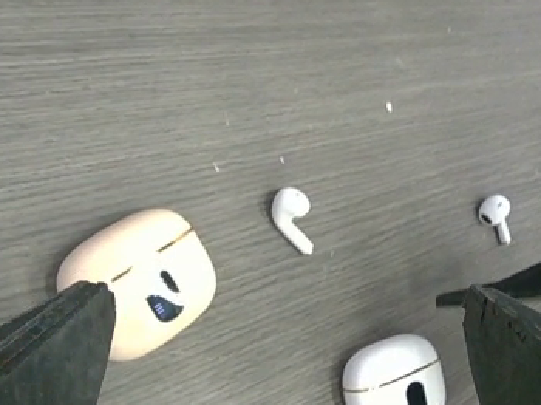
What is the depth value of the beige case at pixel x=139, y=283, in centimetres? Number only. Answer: 20.3
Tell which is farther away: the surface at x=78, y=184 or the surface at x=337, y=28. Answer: surface at x=337, y=28
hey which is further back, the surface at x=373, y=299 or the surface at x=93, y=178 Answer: surface at x=373, y=299
